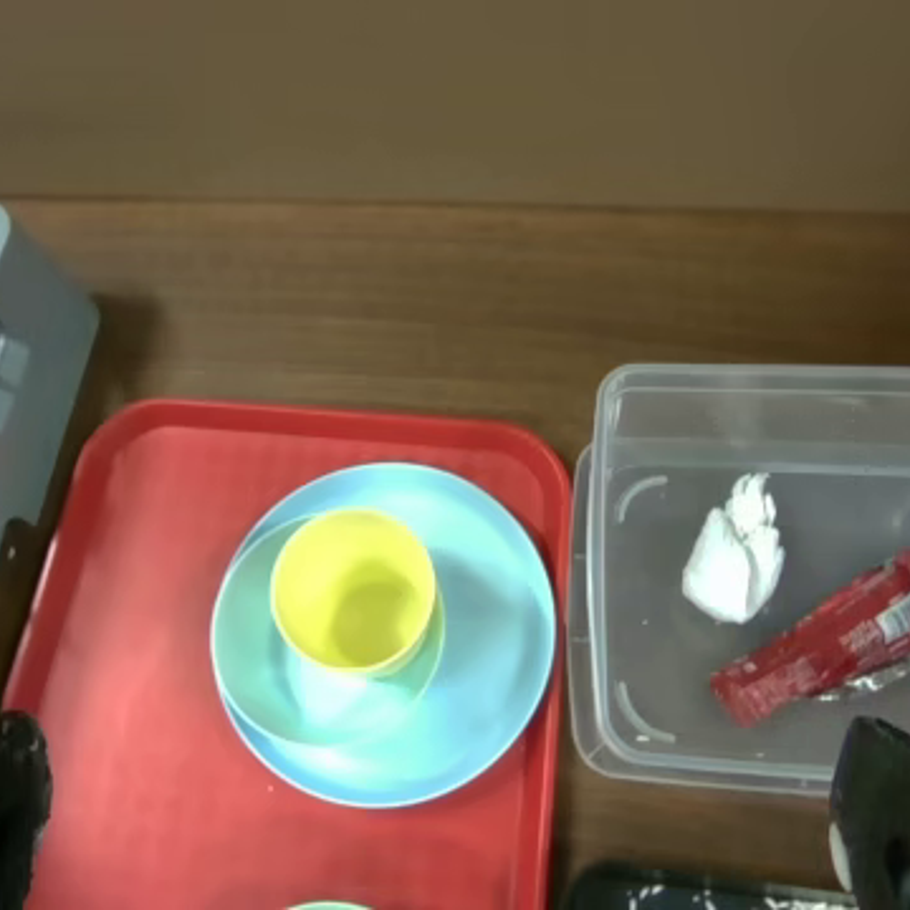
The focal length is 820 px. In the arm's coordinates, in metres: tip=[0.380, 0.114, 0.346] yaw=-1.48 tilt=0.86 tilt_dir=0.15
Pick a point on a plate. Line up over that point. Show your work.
Plate: at (388, 772)
Going straight down, the gripper lands at: (484, 810)
Offset right in the image ≈ -0.050 m
Offset up in the image ≈ 0.018 m
Image right, in the arm's axes = (cos(yaw), sin(yaw)) = (cos(-1.48), sin(-1.48)) = (0.091, -0.996)
Image up, in the arm's axes = (-sin(yaw), cos(yaw)) = (0.996, 0.091)
Move = offset right × image right + offset up × image up = -0.050 × (0.091, -0.996) + 0.018 × (0.996, 0.091) = (0.013, 0.051) m
Target = tip + move = (0.380, 0.114) + (0.013, 0.051) = (0.393, 0.165) m
Distance to move = √(0.013² + 0.051²) = 0.053 m
Lined up already (within 0.02 m)? 0.053 ≥ 0.02, so no
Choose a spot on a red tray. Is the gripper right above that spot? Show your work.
Red tray: at (180, 830)
Going straight down, the gripper lands at: (484, 810)
Offset right in the image ≈ -0.158 m
Offset up in the image ≈ -0.012 m
Image right, in the arm's axes = (cos(yaw), sin(yaw)) = (cos(-1.48), sin(-1.48)) = (0.091, -0.996)
Image up, in the arm's axes = (-sin(yaw), cos(yaw)) = (0.996, 0.091)
Move = offset right × image right + offset up × image up = -0.158 × (0.091, -0.996) + (-0.012) × (0.996, 0.091) = (-0.026, 0.156) m
Target = tip + move = (0.380, 0.114) + (-0.026, 0.156) = (0.354, 0.270) m
Distance to move = √((-0.026)² + 0.156²) = 0.158 m
Lined up (within 0.02 m)? 0.158 ≥ 0.02, so no
